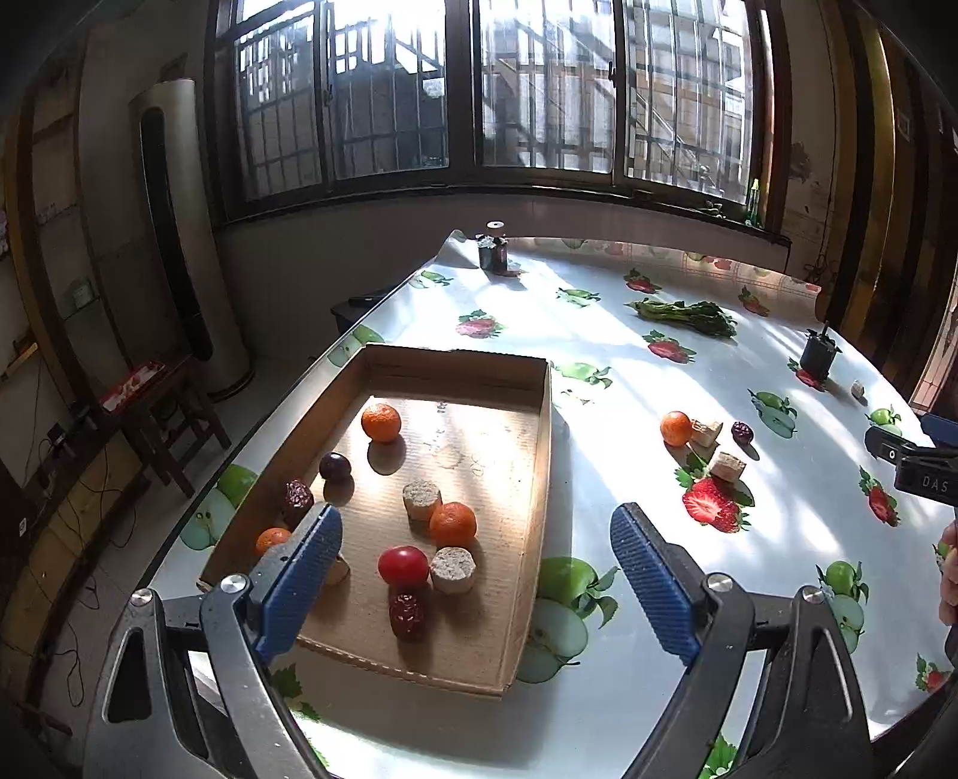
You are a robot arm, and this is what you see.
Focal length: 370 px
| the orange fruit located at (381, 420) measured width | 4 cm |
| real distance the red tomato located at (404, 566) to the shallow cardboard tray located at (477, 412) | 18 cm |
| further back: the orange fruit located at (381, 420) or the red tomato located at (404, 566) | the orange fruit |
